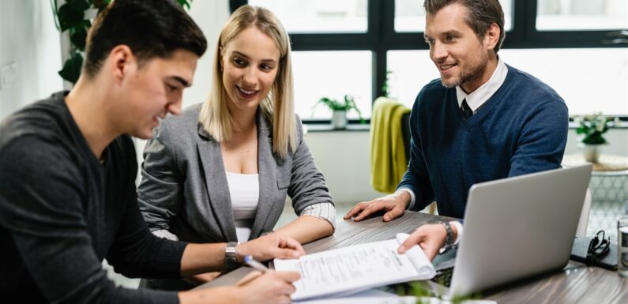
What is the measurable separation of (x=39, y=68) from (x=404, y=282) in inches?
91.3

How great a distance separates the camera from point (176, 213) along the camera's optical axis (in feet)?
5.89

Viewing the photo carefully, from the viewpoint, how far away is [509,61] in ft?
15.8

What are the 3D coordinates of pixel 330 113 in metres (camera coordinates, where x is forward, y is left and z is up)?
(4.87, -0.11, 0.26)

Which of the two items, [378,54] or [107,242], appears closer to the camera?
[107,242]

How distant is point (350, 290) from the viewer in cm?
133

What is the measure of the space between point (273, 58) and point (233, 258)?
0.53 meters

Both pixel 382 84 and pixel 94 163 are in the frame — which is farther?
pixel 382 84

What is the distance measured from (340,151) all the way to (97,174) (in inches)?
137

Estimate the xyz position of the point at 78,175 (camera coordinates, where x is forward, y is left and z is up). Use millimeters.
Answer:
(1179, 388, -39)

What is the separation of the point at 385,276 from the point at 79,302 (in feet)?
1.84

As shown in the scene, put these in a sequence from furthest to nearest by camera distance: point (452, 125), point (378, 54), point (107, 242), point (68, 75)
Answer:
point (378, 54) > point (68, 75) > point (452, 125) > point (107, 242)

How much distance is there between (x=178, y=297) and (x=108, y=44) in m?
0.44

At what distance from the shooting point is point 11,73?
2.79 m

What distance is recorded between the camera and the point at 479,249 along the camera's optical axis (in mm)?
1318

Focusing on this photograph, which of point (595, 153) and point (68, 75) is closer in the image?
point (68, 75)

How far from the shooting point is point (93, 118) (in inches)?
47.9

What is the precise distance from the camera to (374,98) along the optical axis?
188 inches

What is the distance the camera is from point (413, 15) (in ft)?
15.5

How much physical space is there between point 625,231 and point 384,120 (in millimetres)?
2244

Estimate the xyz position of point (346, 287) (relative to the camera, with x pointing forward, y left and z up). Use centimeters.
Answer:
(133, -6, -25)

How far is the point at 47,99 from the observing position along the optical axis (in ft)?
3.97

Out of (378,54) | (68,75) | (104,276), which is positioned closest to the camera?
(104,276)
